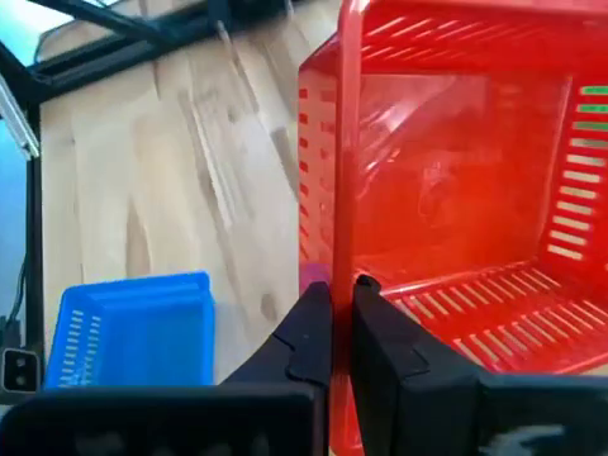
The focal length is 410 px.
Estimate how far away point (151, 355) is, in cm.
42.3
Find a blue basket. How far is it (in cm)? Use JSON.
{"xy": [134, 328], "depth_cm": 44.0}
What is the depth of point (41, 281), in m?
0.490
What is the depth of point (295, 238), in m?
0.455
